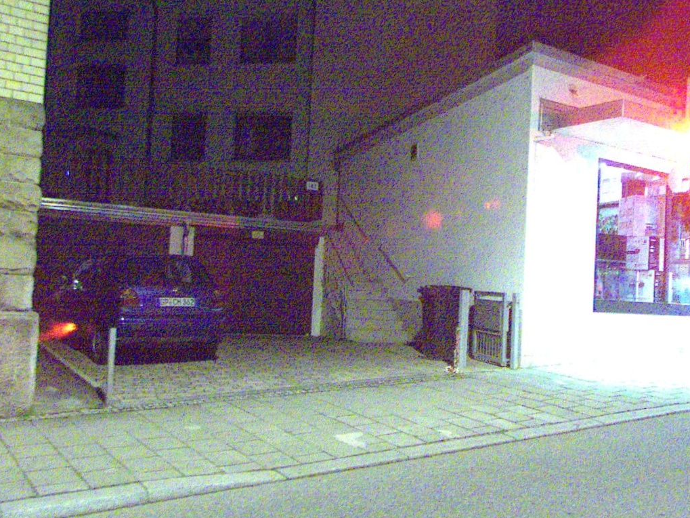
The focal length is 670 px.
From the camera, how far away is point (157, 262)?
8193mm

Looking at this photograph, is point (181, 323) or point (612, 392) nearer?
point (612, 392)

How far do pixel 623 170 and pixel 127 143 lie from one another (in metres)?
13.0

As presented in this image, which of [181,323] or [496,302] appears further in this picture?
[496,302]

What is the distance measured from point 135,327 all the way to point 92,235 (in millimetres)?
4893

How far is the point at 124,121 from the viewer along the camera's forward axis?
18786mm

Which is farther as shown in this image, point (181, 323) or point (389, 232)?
point (389, 232)

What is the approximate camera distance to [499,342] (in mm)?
9699

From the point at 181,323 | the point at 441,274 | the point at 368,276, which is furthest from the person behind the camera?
the point at 368,276

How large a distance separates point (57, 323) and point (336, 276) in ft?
19.0

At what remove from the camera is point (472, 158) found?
1077cm

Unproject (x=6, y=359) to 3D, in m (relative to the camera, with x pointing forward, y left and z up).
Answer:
(5.47, 2.91, -0.83)

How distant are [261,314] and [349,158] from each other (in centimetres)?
463

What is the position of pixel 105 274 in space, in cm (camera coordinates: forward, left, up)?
(786, 291, -18)

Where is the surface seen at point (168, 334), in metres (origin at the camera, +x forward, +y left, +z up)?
(8.19, 2.22, -0.91)

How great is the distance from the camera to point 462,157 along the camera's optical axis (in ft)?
36.3

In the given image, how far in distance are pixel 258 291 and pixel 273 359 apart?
4.76 meters

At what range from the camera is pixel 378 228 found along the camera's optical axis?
14232 mm

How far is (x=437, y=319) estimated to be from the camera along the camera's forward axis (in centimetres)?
1027

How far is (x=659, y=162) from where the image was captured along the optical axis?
11.4m

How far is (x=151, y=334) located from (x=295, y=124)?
11318 mm

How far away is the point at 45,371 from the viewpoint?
7.26 metres

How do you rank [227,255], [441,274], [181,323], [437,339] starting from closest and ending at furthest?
1. [181,323]
2. [437,339]
3. [441,274]
4. [227,255]
